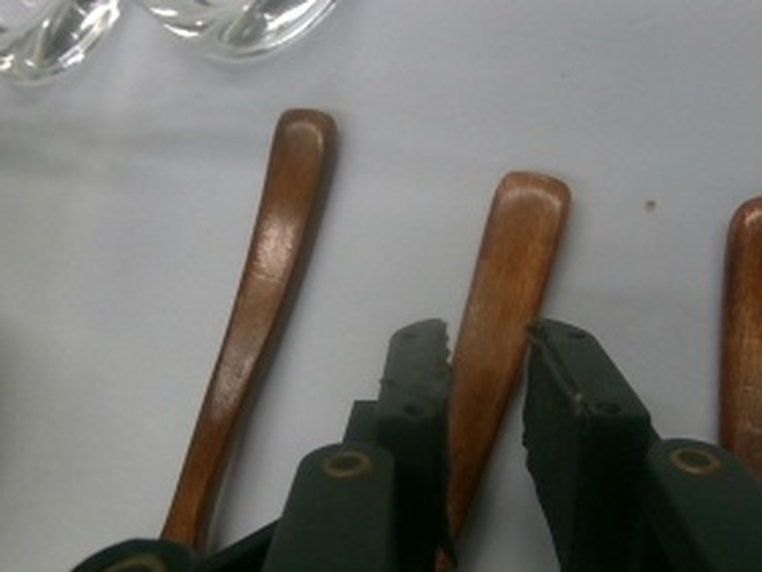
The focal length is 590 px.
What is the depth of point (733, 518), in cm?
5.9
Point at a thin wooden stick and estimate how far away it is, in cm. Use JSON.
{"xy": [300, 159], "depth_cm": 14.1}
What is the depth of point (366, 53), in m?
0.15
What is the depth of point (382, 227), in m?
0.14
